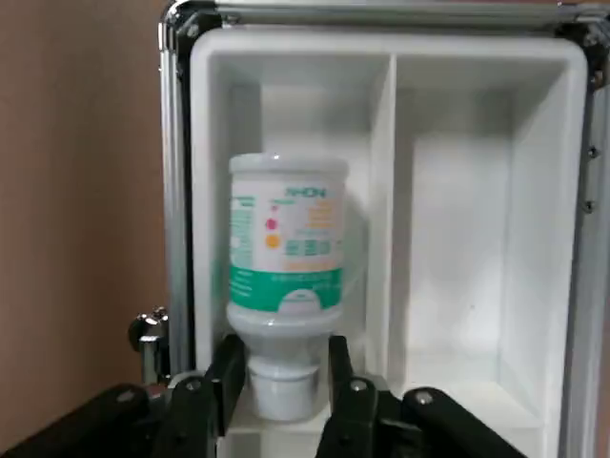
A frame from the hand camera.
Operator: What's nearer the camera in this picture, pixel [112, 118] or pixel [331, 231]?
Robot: Pixel [331, 231]
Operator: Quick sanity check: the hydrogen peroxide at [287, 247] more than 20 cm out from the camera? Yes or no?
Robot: No
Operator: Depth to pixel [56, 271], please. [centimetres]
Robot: 24.5 cm
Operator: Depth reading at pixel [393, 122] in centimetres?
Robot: 13.3 cm
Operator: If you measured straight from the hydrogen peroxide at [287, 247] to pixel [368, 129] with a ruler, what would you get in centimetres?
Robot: 7.2 cm
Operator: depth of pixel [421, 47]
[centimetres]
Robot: 12.9 cm
